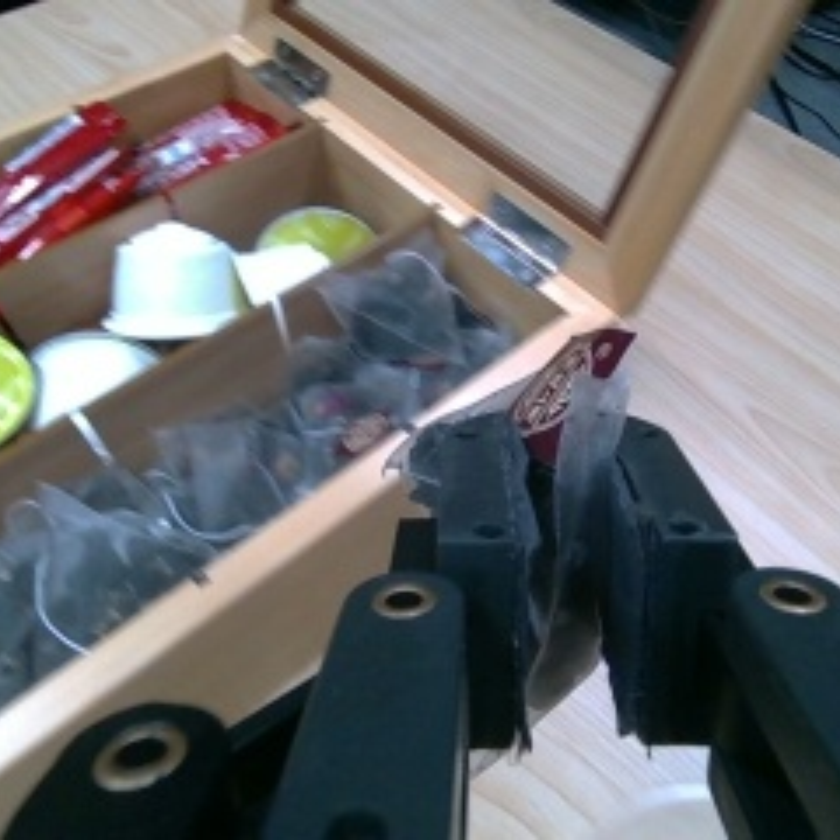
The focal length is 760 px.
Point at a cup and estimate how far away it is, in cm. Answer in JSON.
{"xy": [173, 285], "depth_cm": 25.7}
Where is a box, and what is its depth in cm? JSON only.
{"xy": [554, 236], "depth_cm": 25.9}
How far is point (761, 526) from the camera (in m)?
0.29
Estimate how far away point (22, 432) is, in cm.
23.6
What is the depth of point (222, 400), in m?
0.25
